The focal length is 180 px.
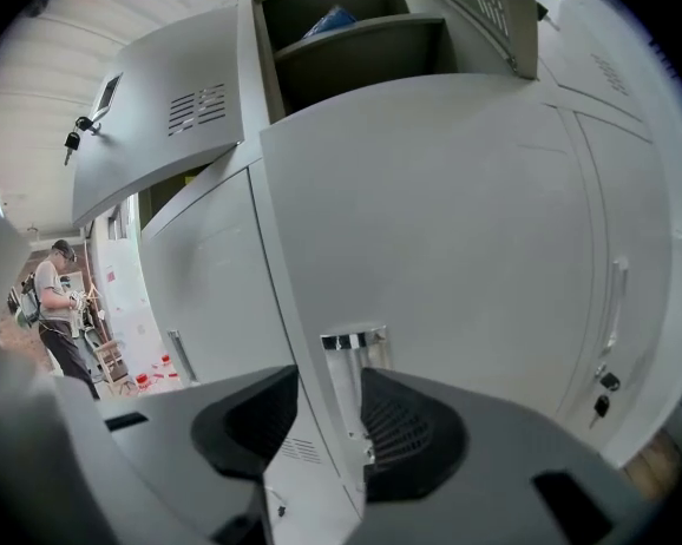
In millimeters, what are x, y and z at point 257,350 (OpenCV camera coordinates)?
(-89, 83, 169)

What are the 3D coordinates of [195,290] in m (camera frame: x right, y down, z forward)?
(-0.177, 0.020, 0.179)

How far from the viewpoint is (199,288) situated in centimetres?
17.6

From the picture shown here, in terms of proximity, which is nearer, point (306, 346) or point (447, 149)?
point (447, 149)

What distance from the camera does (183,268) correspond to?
0.179m

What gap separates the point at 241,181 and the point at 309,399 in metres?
0.230

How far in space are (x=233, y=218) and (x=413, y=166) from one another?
0.514ft

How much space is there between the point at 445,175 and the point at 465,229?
0.121 feet

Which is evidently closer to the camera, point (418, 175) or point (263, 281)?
point (418, 175)

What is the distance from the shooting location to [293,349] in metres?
0.157

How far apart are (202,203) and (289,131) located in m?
0.120

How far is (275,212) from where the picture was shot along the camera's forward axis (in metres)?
0.135

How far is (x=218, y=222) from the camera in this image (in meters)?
0.155

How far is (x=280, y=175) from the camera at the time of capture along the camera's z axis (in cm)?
12.8

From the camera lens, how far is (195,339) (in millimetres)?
196

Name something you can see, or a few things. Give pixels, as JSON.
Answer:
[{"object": "locker door", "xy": [457, 242]}]

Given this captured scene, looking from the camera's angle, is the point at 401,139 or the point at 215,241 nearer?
the point at 401,139

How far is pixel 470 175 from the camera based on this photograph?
0.313 ft
